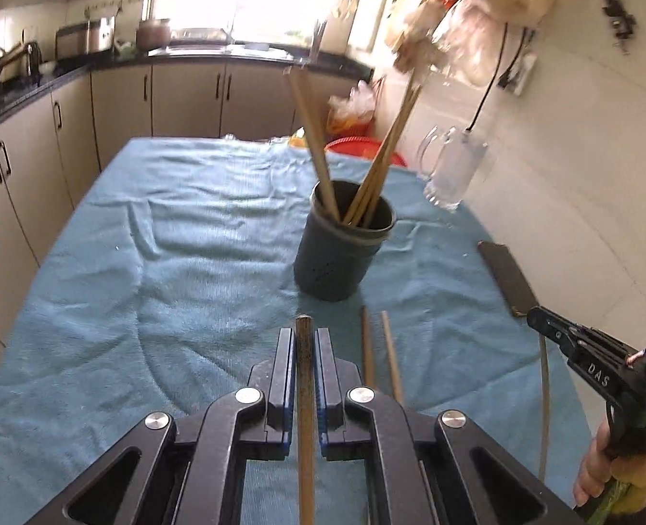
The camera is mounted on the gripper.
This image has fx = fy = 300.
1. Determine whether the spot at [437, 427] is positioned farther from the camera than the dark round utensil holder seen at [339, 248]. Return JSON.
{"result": false}
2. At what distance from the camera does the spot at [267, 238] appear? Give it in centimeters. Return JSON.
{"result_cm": 35.7}
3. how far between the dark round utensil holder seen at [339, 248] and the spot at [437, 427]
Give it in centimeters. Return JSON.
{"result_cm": 20.3}
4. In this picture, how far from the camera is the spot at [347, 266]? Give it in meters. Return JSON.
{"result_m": 0.276}
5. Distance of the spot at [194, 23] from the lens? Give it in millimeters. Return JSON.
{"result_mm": 1319}
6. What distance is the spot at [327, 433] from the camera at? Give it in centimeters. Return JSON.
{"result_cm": 6.8}
